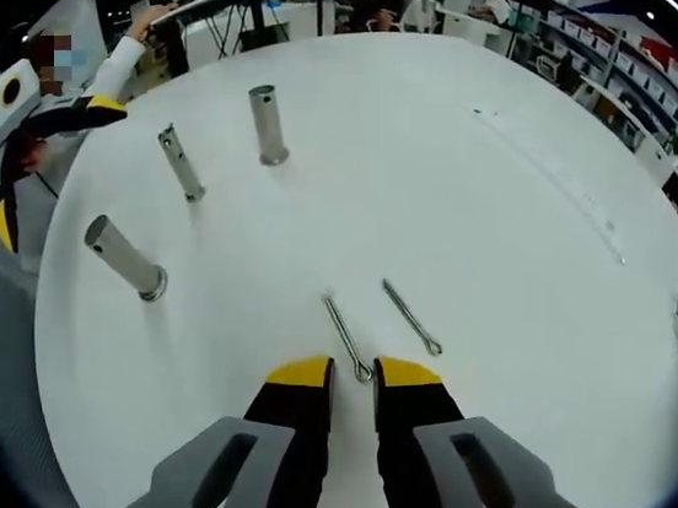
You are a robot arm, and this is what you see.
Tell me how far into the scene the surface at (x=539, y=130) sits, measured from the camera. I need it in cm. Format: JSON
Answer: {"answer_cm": 26.2}
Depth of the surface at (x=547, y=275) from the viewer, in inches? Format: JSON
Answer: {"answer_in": 5.8}
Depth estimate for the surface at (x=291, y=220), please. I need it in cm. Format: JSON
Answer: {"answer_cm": 17.1}
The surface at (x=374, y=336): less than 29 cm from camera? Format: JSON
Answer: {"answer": true}
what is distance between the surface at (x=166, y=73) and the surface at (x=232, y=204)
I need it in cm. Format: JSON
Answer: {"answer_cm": 422.7}
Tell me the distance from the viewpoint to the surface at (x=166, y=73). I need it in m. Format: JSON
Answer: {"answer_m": 2.448}
